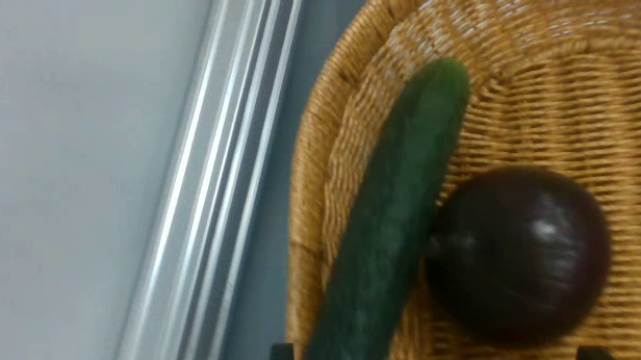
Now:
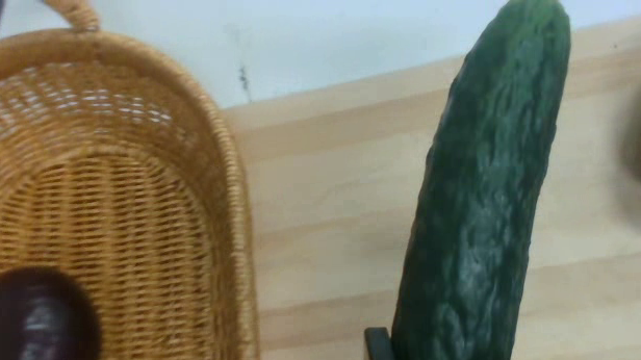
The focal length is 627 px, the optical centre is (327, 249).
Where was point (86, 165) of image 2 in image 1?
[579, 63]
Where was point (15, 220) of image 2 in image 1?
[483, 131]
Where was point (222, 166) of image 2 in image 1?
out of view
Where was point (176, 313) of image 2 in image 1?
out of view
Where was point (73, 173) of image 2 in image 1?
[558, 73]
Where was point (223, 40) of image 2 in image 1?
out of view
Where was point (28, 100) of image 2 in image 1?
out of view
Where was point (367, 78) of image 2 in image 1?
out of view
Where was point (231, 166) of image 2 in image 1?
out of view
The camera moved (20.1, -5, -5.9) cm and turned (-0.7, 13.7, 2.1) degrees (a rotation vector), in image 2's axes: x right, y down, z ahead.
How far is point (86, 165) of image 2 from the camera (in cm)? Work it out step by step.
In image 1: (579, 63)
Lens distortion: small
Without the rotation = (579, 63) rotated by (0.7, -13.7, -2.1) degrees = (411, 60)
Disparity in x = 411 - 86 = 325 px
Pixels from centre = 411 - 327 = 84 px
Depth = (focal length × move right - pixels from centre × move ahead) / disparity = (627 × 20.1 - 84 × (-5.9)) / 325 = (12602.7 - (-495.6)) / 325 = 13098.3 / 325 = 40.3 cm
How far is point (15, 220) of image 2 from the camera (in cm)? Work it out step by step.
In image 1: (483, 131)
Lens distortion: small
Without the rotation = (483, 131) rotated by (0.7, -13.7, -2.1) degrees = (326, 124)
Disparity in x = 326 - 15 = 311 px
Pixels from centre = 326 - 327 = -1 px
Depth = (focal length × move right - pixels from centre × move ahead) / disparity = (627 × 20.1 - (-1) × (-5.9)) / 311 = (12602.7 - 5.9) / 311 = 12596.8 / 311 = 40.5 cm
